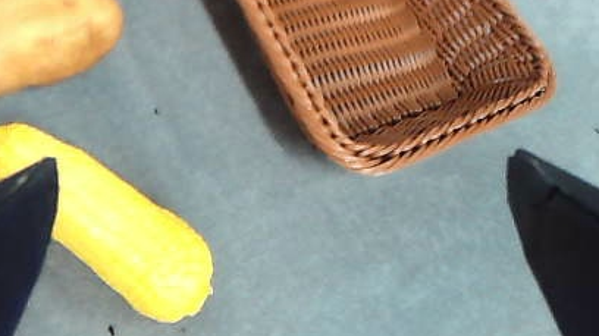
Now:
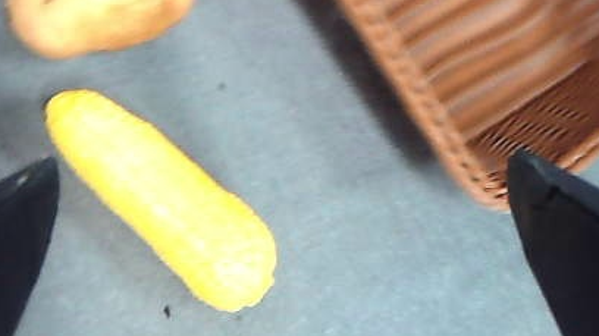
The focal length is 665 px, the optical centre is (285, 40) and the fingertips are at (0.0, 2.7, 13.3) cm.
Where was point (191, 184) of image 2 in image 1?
[125, 203]
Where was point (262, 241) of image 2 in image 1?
[197, 251]
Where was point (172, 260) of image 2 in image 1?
[112, 278]
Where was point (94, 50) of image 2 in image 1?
[26, 85]
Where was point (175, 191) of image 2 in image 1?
[109, 210]
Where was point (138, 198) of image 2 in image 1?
[75, 222]
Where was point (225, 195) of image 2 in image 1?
[161, 213]
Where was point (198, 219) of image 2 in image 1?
[133, 235]
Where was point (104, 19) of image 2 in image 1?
[33, 54]
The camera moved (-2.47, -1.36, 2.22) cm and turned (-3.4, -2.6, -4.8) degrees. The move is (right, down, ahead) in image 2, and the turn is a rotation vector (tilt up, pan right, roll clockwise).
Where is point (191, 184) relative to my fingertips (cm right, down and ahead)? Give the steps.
Match in image 1: (125, 203)
Lens distortion: small
Corrected for the turn = (125, 203) rotated by (3.4, 2.6, 4.8) degrees = (147, 148)
Parallax in x = 147 - 191 = -44 px
Pixels from centre = 147 - 285 = -138 px
Depth = (focal length × move right - pixels from centre × move ahead) / parallax = (665 × (-2.47) - (-138) × 2.22) / (-44) = (-1642.55 - (-306.36)) / (-44) = -1336.19 / (-44) = 30.4 cm
Right of the camera = (x - centre x) × depth / focal length = (191 - 285) × 30.4 / 665 = -4.3 cm
Down from the camera = (y - centre y) × depth / focal length = (184 - 40) × 30.4 / 665 = 6.6 cm
Offset = (right, down, depth) - fingertips = (-4.3, 6.6, 30.4) - (0.0, 2.7, 13.3) = (-4.3, 3.9, 17.1) cm
Would closing now pinch that exact spot? no
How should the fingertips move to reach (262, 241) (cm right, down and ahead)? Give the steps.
Match in image 1: (197, 251)
Lens distortion: small
Corrected for the turn = (197, 251) rotated by (3.4, 2.6, 4.8) degrees = (213, 201)
Parallax in x = 213 - 262 = -49 px
Pixels from centre = 213 - 285 = -72 px
Depth = (focal length × move right - pixels from centre × move ahead) / parallax = (665 × (-2.47) - (-72) × 2.22) / (-49) = (-1642.55 - (-159.84)) / (-49) = -1482.71 / (-49) = 30.3 cm
Right of the camera = (x - centre x) × depth / focal length = (262 - 285) × 30.3 / 665 = -1.0 cm
Down from the camera = (y - centre y) × depth / focal length = (241 - 40) × 30.3 / 665 = 9.2 cm
Offset = (right, down, depth) - fingertips = (-1.0, 9.2, 30.3) - (0.0, 2.7, 13.3) = (-1.0, 6.5, 17.0) cm
Would closing now pinch that exact spot? no
